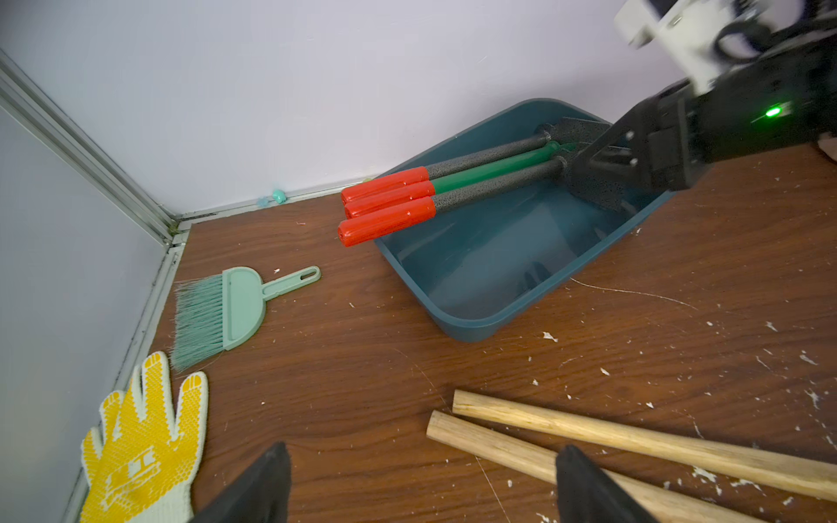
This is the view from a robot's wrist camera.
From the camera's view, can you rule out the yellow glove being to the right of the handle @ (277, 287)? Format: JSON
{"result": "yes"}
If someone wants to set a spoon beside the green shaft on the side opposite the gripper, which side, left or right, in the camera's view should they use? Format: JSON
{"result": "right"}
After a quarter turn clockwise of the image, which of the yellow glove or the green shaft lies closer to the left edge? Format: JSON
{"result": "the yellow glove"}
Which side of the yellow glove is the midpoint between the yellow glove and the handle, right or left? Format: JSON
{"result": "right"}
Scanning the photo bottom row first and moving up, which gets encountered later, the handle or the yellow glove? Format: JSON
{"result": "the handle"}
